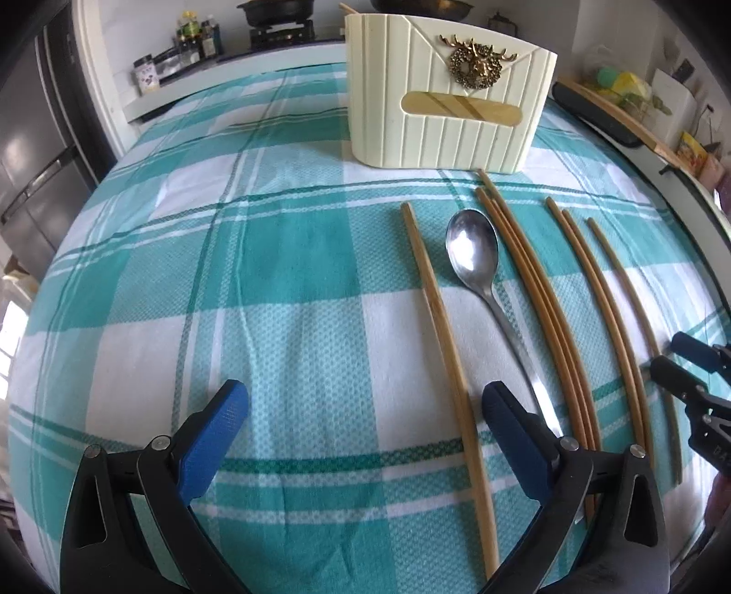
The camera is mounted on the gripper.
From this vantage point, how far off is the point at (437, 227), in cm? Roughly 16.5 cm.
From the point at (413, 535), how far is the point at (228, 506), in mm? That's roughly 76 mm.
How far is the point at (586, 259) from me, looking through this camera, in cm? Roughly 15.1 cm.
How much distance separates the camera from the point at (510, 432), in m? The point at (510, 432) sits about 0.082 m away.
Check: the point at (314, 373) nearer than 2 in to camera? No
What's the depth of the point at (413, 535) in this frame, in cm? Approximately 8.1 cm.
